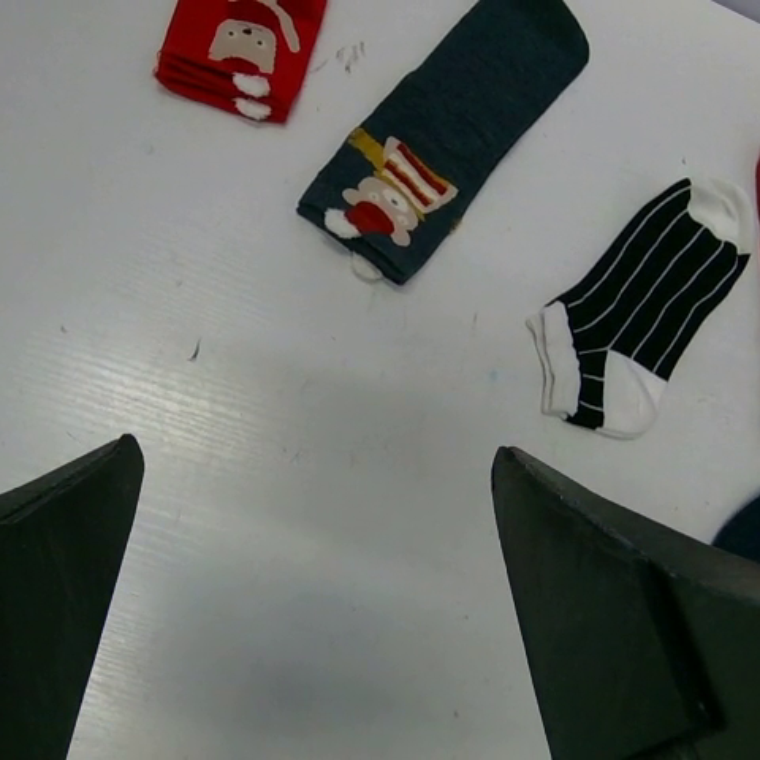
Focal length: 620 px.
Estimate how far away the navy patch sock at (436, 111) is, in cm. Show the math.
True size ≈ 7.9 cm
Endpoints: (400, 82), (498, 163)
Apparent size = √((498 − 400)² + (163 − 82)²) = 127 px
Depth = focal length × true size / apparent size = 620 × 7.9 / 127 = 38.6 cm
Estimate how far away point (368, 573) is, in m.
0.337
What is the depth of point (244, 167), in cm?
36.4
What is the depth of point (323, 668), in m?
0.324
